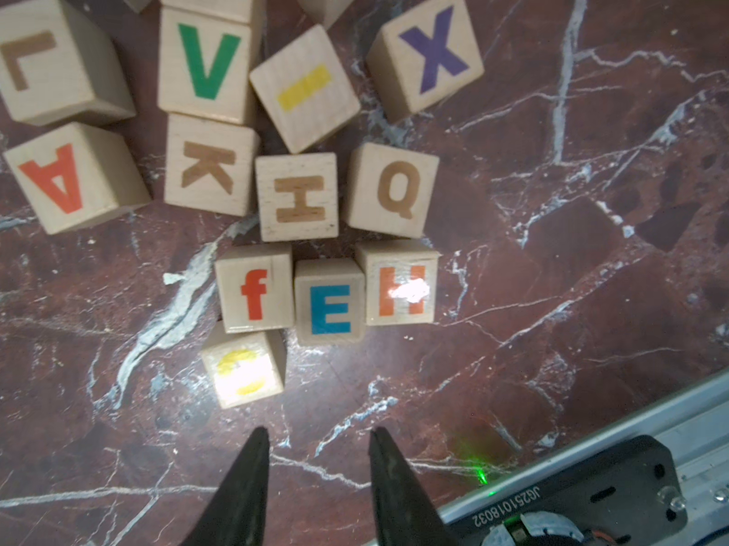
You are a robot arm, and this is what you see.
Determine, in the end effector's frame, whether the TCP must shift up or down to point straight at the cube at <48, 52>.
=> up
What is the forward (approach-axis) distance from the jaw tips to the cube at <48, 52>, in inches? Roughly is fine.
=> approximately 2 inches
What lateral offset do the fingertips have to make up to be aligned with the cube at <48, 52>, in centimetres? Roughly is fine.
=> left 9 centimetres
